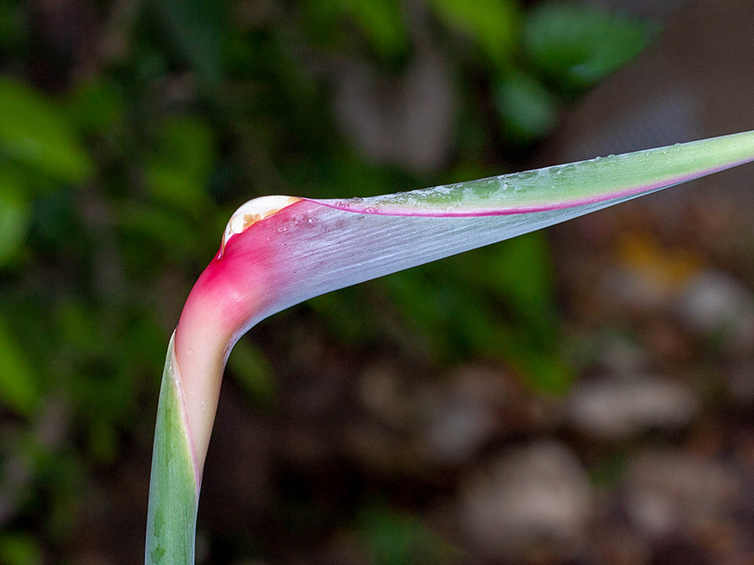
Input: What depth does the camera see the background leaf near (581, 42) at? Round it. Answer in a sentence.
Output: In this image, the depth of the background leaf near (581, 42) is roughly 71 cm.
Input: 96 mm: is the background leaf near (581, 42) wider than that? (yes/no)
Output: no
